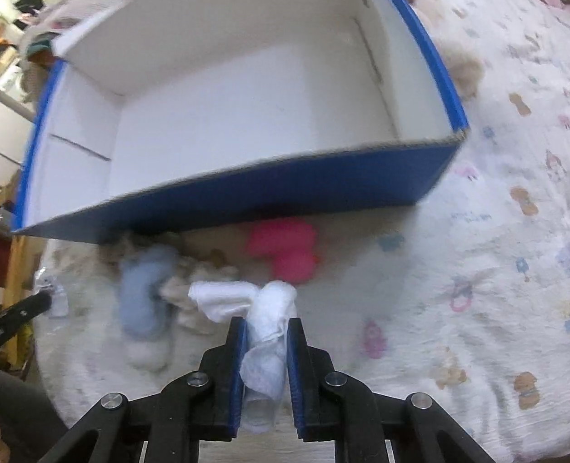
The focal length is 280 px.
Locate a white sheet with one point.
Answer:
(519,236)

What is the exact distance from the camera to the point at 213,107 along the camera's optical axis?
26.1 centimetres

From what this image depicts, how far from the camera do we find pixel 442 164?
0.119 m

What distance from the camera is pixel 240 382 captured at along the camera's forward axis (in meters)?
0.083

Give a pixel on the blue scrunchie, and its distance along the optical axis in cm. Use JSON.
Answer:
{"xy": [144, 296], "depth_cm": 17.5}

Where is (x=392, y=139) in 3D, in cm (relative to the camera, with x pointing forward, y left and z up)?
(20.7, -8.7, 7.5)

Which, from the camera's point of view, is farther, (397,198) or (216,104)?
(216,104)

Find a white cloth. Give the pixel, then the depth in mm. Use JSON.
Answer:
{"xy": [264, 336], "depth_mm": 107}

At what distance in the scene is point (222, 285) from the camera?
0.131 metres

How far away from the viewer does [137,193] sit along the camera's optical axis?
0.440 feet

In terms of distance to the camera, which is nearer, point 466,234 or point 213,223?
point 466,234

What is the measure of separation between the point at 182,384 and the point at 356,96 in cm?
24.2

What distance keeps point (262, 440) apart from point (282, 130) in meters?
0.247

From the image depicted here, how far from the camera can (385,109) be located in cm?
21.3

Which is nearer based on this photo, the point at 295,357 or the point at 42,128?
the point at 295,357

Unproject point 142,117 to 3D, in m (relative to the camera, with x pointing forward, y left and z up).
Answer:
(0.293, 0.172, 0.145)

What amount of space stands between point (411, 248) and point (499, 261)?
71 millimetres

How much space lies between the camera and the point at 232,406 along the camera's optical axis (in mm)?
67

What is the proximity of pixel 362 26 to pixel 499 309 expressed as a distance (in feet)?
0.923

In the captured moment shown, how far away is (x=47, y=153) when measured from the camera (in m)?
0.191
